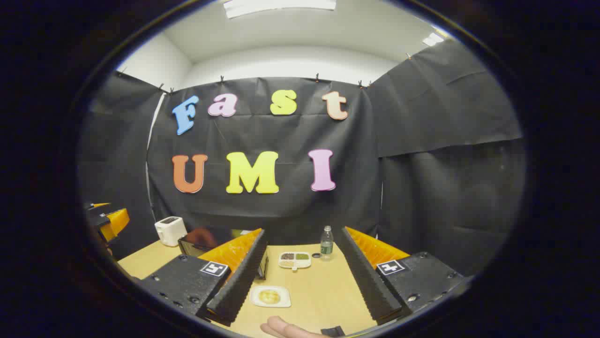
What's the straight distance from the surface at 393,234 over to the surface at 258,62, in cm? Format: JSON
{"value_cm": 203.0}

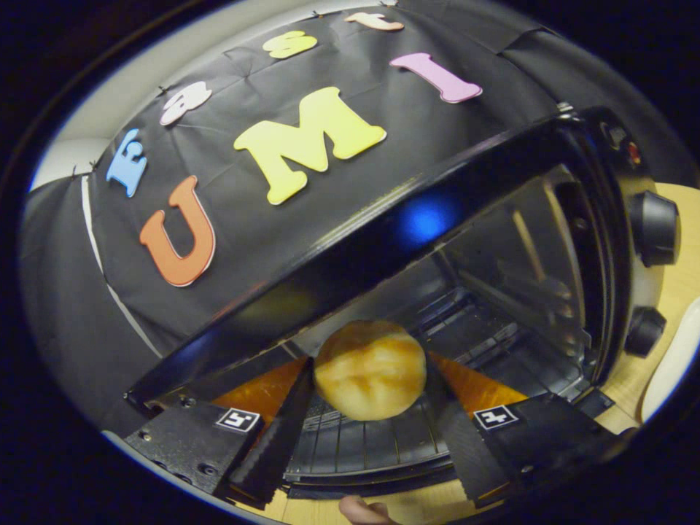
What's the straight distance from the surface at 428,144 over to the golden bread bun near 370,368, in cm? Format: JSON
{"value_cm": 58.7}

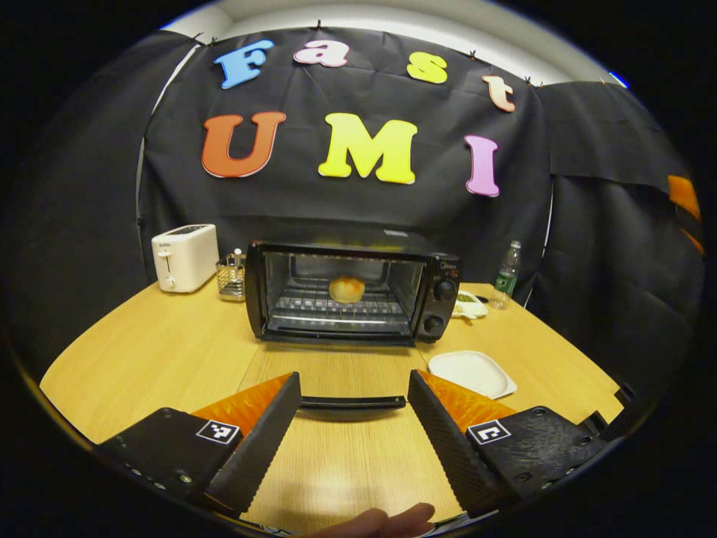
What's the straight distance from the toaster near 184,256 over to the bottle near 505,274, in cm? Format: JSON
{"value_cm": 76.3}

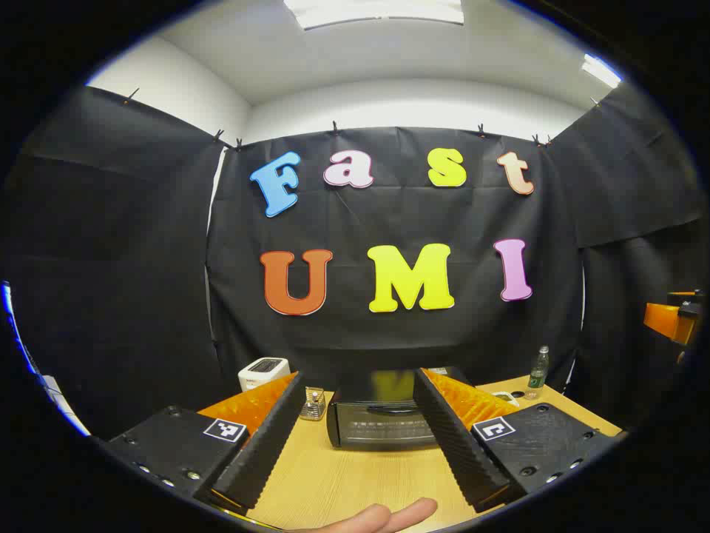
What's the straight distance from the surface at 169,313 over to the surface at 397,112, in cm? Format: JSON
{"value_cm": 153.2}

